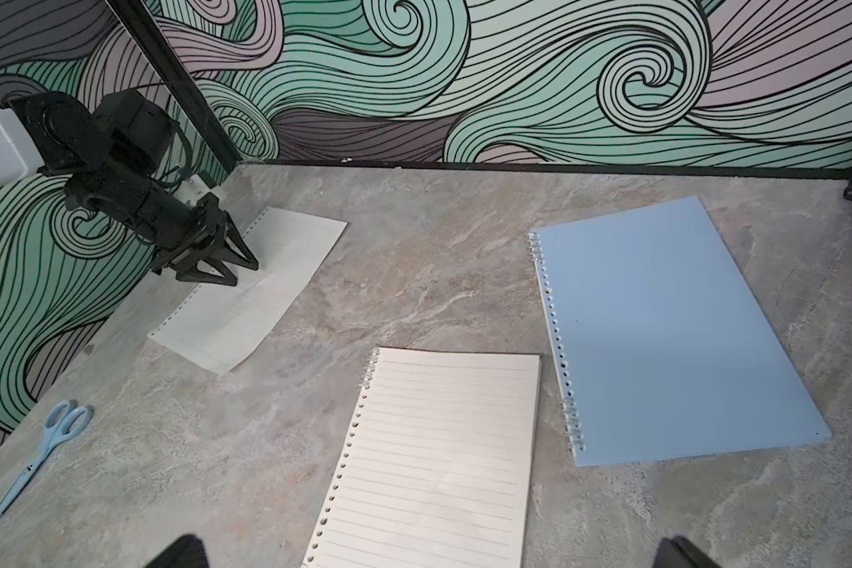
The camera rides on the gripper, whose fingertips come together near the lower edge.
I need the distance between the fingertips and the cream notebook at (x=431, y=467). ~13 in
